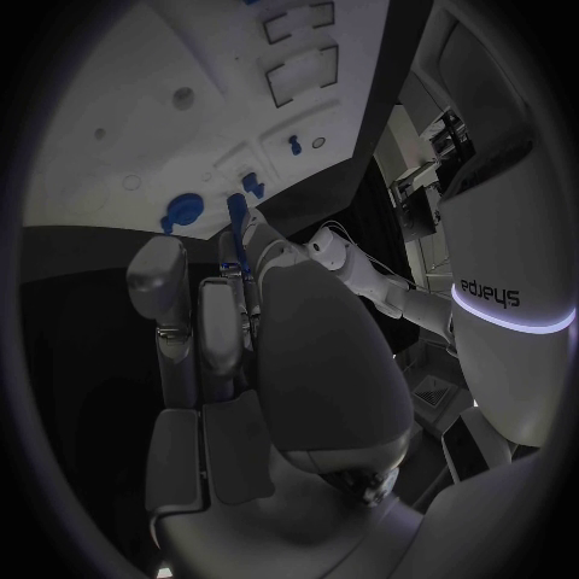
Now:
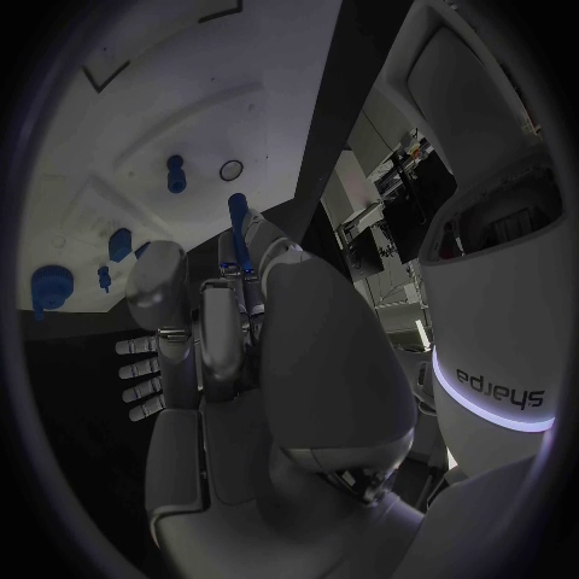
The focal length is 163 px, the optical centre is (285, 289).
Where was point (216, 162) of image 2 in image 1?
[312, 139]
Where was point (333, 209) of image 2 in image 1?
[386, 165]
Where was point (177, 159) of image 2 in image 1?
[295, 138]
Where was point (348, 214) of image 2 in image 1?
[401, 171]
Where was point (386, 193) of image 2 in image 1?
[444, 152]
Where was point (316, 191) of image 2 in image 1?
[368, 151]
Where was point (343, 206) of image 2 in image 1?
[396, 163]
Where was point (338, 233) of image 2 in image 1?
[391, 190]
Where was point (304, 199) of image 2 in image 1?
[360, 157]
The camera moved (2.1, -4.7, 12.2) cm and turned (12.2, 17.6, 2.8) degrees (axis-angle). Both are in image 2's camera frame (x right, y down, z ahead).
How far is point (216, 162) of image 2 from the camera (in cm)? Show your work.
Same point in image 1: (312, 139)
Lens distortion: too large to triangulate
Depth: about 11.1 cm
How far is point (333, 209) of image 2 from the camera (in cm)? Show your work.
Same point in image 1: (386, 165)
Lens distortion: too large to triangulate
Depth: about 128.4 cm
